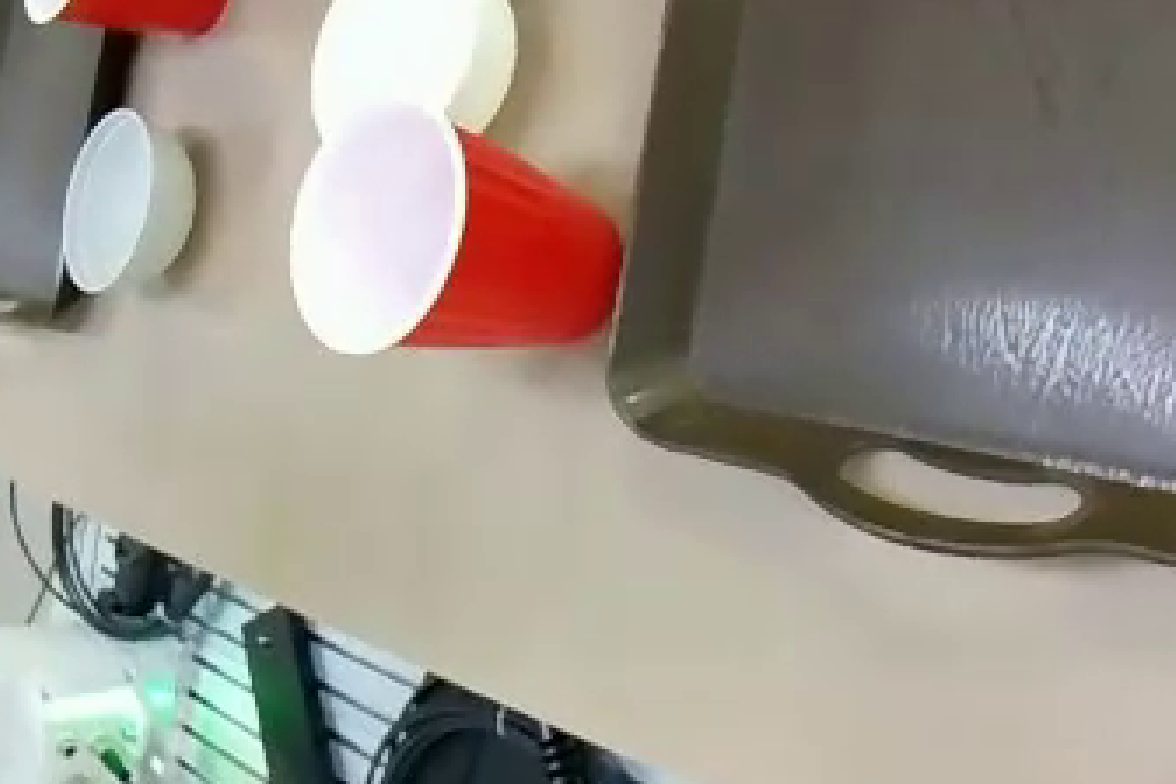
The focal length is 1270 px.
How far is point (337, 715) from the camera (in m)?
0.871
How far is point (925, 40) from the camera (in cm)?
40.9
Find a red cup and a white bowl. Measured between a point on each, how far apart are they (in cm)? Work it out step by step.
Red cup: at (537, 274), depth ~ 47.1 cm
White bowl: at (127, 225), depth ~ 72.6 cm
Offset across the image ~ 24.6 cm
Depth offset = 72.6 - 47.1 = 25.5 cm
Straight-line distance = sqrt(offset across the image**2 + depth offset**2) = sqrt(24.6**2 + 25.5**2) = 35.4 cm
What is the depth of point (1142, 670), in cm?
35.0
